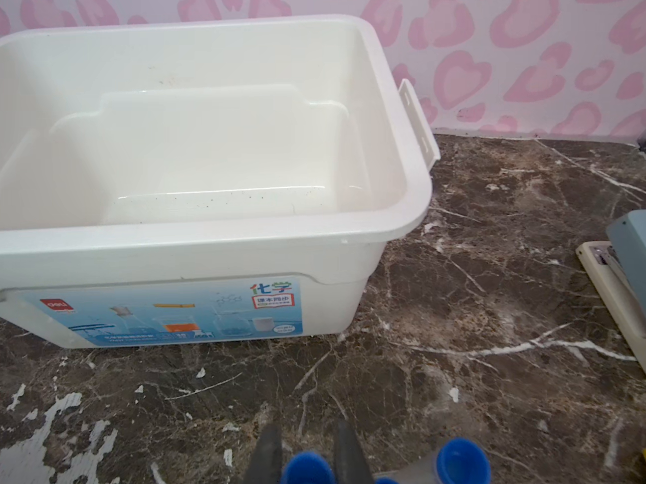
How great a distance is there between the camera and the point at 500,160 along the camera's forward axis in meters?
0.462

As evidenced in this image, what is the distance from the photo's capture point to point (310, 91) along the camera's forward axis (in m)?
0.337

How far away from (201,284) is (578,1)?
0.506m

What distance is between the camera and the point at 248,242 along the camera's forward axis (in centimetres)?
15.7

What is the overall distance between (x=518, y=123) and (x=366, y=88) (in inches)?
14.50

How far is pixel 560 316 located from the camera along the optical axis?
1.085 ft

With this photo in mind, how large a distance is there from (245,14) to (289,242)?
0.397m

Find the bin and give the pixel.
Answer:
(138, 255)

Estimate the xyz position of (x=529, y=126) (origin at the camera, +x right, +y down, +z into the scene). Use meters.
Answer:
(0.305, -0.160, 0.524)

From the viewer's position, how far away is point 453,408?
278 mm

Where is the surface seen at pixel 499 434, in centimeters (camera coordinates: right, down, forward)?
(13.7, 14.2, 26.8)

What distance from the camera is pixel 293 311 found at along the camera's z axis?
252mm

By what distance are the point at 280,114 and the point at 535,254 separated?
11.97 inches

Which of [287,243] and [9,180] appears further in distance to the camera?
[9,180]

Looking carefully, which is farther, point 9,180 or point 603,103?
point 603,103

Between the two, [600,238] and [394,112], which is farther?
[600,238]

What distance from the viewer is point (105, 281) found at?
0.195 meters

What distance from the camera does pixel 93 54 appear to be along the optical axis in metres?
0.295
